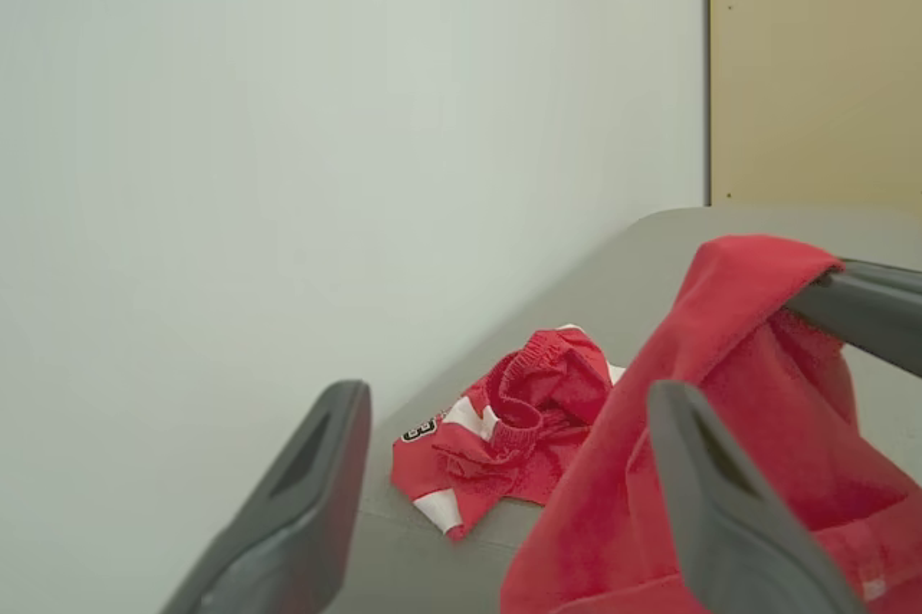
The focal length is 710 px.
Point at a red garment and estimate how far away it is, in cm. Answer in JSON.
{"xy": [488, 453], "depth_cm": 54.8}
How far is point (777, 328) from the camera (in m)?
0.189
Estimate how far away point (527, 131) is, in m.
1.013
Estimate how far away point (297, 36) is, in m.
0.633
